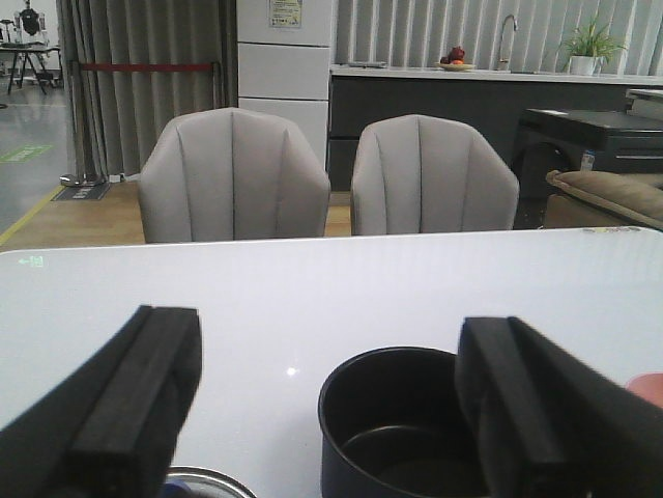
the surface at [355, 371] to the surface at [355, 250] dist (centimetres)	47.5
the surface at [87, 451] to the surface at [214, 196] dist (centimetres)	131.2
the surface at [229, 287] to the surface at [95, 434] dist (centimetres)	70.1
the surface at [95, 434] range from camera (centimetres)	7.1
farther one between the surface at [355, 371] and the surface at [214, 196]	surface at [214, 196]
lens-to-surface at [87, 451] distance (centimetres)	6.9
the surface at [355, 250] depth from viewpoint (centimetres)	91.5
